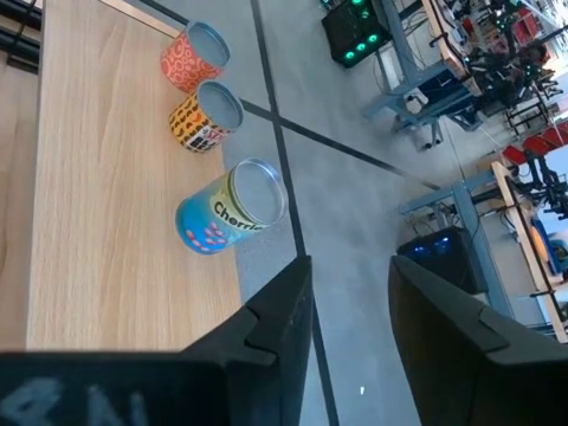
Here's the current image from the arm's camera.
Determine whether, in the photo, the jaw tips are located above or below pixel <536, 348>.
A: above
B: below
A: above
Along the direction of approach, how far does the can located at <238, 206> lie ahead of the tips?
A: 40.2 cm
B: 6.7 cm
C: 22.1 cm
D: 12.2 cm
C: 22.1 cm
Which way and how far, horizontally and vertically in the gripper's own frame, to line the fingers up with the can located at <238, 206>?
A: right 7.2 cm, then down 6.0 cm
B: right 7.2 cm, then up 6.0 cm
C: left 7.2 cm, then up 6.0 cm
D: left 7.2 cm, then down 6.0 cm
D: left 7.2 cm, then down 6.0 cm
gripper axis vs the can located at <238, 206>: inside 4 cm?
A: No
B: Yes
A: No
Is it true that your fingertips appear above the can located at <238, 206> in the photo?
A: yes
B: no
B: no
